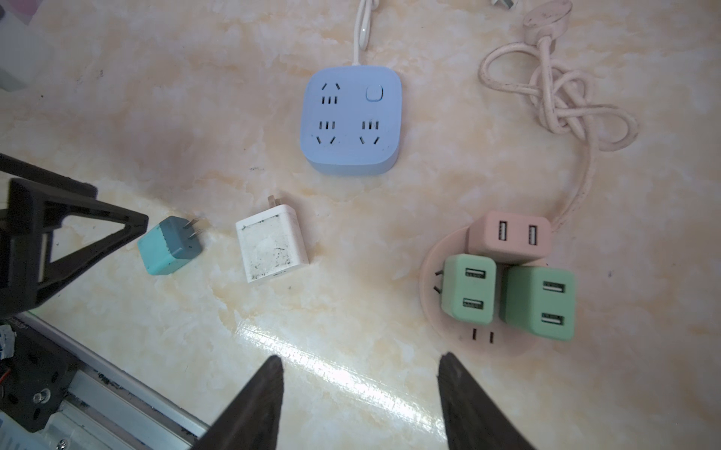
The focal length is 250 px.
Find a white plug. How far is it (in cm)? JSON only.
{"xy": [269, 233], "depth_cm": 23.3}
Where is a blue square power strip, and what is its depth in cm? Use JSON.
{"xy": [354, 96], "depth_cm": 24.6}
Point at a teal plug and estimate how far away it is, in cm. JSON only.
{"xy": [169, 246], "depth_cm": 24.9}
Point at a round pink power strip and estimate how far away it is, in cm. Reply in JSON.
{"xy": [497, 339], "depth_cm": 19.6}
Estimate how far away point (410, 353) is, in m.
0.229
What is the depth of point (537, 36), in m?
0.237
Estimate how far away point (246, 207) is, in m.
0.275
